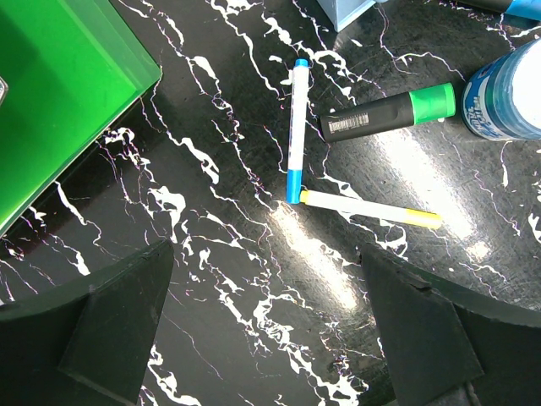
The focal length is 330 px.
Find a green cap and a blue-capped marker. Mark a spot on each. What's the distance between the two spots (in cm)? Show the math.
Green cap: at (433, 103), depth ≈ 25.9 cm
Blue-capped marker: at (299, 99), depth ≈ 28.1 cm
Difference in the image plane ≈ 10.5 cm
Depth difference = 28.1 - 25.9 = 2.2 cm
Total distance = √(difference in the image plane² + depth difference²) = √(10.5² + 2.2²) = 10.7 cm
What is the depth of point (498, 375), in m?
0.062
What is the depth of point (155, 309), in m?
0.128
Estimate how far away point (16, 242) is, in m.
0.355
